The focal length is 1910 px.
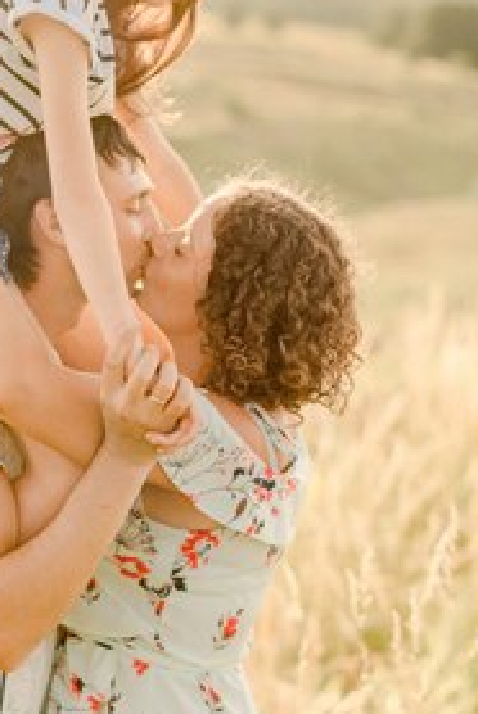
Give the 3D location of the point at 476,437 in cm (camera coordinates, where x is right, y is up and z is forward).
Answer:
(87, -30, 701)

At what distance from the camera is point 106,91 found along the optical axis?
9.63 ft

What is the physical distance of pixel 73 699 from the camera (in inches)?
103

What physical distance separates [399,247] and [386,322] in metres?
5.89

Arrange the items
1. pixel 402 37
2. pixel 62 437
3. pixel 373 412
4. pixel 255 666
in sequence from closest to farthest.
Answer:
pixel 62 437 → pixel 255 666 → pixel 373 412 → pixel 402 37

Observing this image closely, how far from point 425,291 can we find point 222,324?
1222cm

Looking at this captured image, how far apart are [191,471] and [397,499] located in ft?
12.9

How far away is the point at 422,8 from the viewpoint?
51132 millimetres

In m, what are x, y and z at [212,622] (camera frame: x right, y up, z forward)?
(-0.04, -0.37, 2.64)

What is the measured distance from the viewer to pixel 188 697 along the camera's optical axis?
2.64 meters

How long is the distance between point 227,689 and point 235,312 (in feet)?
1.80

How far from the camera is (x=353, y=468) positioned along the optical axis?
6237 mm

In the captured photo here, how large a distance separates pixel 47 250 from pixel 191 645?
604mm

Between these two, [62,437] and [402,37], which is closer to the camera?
[62,437]

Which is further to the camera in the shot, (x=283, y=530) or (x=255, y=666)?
(x=255, y=666)

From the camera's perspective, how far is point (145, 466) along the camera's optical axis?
2.45m

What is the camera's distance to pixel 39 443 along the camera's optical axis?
248 cm

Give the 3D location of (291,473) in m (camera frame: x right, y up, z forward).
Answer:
(0.07, -0.16, 2.70)

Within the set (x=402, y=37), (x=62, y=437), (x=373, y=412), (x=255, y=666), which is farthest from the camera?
(x=402, y=37)

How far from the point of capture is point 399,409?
6774 mm

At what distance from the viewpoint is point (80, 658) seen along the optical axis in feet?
8.67

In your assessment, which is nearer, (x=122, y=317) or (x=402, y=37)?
(x=122, y=317)

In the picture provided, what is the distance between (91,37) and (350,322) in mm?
586
